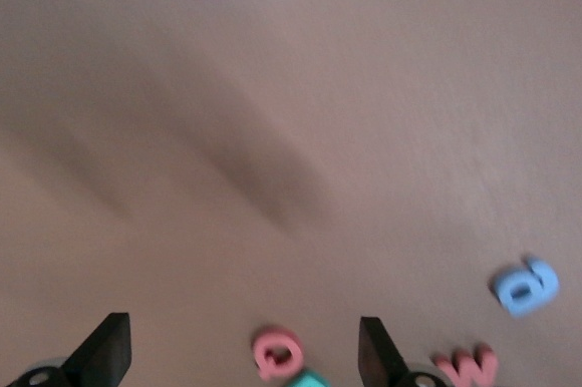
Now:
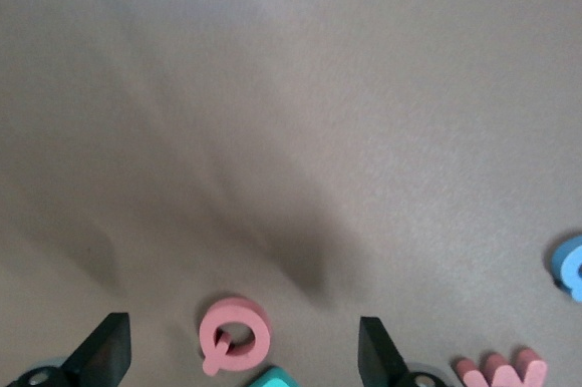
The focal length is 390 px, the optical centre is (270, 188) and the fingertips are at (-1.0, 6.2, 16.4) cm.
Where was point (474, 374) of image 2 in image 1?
[448, 367]
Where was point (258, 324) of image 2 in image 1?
[292, 345]
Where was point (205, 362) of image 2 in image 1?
[260, 371]
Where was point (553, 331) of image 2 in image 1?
[500, 336]
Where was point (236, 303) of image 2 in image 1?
[276, 331]
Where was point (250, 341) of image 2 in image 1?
[289, 356]
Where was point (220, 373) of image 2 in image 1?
[271, 378]
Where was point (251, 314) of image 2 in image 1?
[287, 338]
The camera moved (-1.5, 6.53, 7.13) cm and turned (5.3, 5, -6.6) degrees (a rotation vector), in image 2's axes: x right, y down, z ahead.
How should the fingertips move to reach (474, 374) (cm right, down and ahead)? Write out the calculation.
In image 1: (448, 367)
Lens distortion: small
With the camera's turn undone = (448, 367) rotated by (-5.3, -5, 6.6) degrees = (392, 424)
Parallax in x = 392 − 474 = -82 px
Pixels from centre = 392 − 270 = 122 px
Depth = (focal length × move right − pixels from centre × move ahead) / parallax = (390 × (-1.5) − 122 × 7.13) / (-82) = (-585 − 869.86) / (-82) = -1454.86 / (-82) = 17.7 cm
Right of the camera = (x − centre x) × depth / focal length = (474 − 270) × 17.7 / 390 = 9.3 cm
Down from the camera = (y − centre y) × depth / focal length = (374 − 188) × 17.7 / 390 = 8.4 cm
From the fingertips = (right, down, depth) − fingertips = (9.3, 8.4, 17.7) − (-1.0, 6.2, 16.4) = (10.3, 2.2, 1.3) cm
Between the fingers? no
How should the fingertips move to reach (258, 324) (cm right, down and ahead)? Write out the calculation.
In image 1: (292, 345)
Lens distortion: small
With the camera's turn undone = (292, 345) rotated by (-5.3, -5, 6.6) degrees = (237, 388)
Parallax in y = 388 − 324 = 64 px
Pixels from centre = 388 − 188 = 200 px
Depth = (focal length × move down − pixels from centre × move ahead) / parallax = (390 × 6.53 − 200 × 7.13) / 64 = (2546.7 − 1426) / 64 = 1120.7 / 64 = 17.5 cm
Right of the camera = (x − centre x) × depth / focal length = (258 − 270) × 17.5 / 390 = -0.5 cm
Down from the camera = (y − centre y) × depth / focal length = (324 − 188) × 17.5 / 390 = 6.1 cm
From the fingertips = (right, down, depth) − fingertips = (-0.5, 6.1, 17.5) − (-1.0, 6.2, 16.4) = (0.5, -0.1, 1.1) cm
Between the fingers? maybe
